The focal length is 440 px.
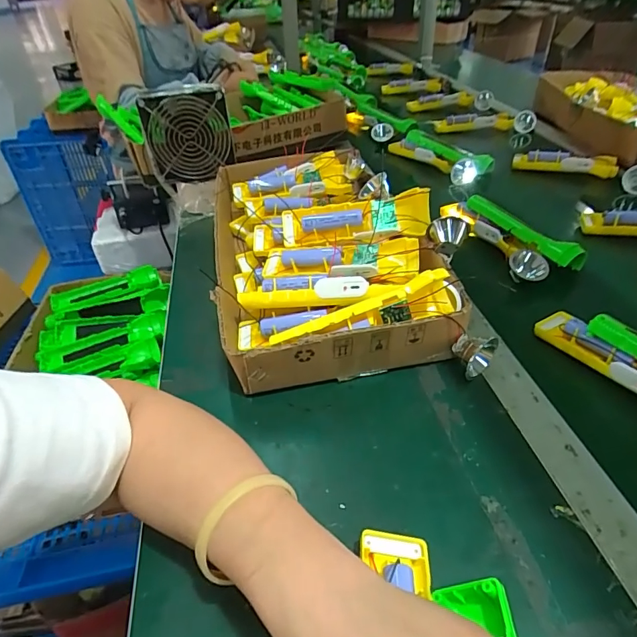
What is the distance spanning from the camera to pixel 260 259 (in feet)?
1.684

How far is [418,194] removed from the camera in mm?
475

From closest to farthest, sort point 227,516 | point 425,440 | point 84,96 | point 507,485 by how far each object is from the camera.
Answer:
point 227,516
point 507,485
point 425,440
point 84,96

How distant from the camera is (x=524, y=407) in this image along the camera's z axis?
14.90 inches

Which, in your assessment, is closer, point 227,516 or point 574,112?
point 227,516

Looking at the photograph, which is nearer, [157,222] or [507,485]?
[507,485]

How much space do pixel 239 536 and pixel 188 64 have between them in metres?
1.225

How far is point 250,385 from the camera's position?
1.278 ft

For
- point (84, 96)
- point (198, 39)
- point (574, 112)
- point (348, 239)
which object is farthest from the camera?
point (84, 96)

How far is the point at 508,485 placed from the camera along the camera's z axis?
0.325m

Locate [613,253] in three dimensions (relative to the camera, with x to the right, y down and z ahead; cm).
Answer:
(38.5, -8.5, 57.6)

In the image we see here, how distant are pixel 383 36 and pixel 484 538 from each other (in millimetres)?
2288

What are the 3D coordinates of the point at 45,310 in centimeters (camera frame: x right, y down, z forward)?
(-43.4, -1.2, 70.1)

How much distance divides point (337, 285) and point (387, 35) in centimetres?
210.6

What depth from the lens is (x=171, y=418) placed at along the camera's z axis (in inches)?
11.48

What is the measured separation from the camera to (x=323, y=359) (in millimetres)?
380

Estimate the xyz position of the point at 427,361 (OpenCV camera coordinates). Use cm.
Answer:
(10.3, 4.1, 41.6)

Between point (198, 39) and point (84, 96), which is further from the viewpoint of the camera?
point (84, 96)

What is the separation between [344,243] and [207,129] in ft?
1.029

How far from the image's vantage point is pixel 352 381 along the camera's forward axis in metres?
0.411

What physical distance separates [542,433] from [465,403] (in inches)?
2.47

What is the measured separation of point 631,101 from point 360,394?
0.893 m

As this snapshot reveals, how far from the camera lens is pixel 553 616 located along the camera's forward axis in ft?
0.856
